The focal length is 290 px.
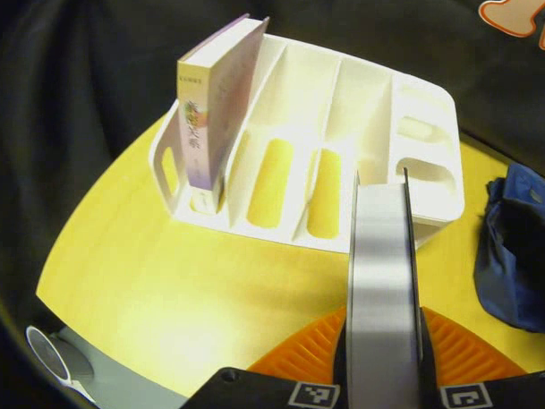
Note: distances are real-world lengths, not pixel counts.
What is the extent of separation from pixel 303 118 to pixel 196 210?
0.768 ft

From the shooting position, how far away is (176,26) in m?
0.47

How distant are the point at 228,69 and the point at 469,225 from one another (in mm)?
483

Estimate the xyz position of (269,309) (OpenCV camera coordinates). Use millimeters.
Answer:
(-12, 139, 324)

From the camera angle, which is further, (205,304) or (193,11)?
(193,11)

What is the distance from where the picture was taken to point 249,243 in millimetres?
359

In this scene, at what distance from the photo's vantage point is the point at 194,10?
451 mm

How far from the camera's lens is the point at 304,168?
0.44 m

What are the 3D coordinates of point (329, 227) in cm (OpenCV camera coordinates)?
(7.8, 3.6, 38.7)

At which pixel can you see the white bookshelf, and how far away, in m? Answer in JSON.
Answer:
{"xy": [317, 139], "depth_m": 0.460}

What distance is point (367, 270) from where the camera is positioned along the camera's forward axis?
0.13 metres

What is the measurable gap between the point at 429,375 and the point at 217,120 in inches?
10.46

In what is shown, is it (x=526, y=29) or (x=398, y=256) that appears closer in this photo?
(x=398, y=256)

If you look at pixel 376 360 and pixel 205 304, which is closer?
pixel 376 360

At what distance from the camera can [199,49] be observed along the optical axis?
0.638 feet

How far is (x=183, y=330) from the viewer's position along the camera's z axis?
29.6 centimetres

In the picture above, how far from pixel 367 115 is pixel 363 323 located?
38.2 cm

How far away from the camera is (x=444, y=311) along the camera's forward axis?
1.130 ft

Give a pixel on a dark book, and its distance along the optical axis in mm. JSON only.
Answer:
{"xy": [382, 281], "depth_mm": 122}
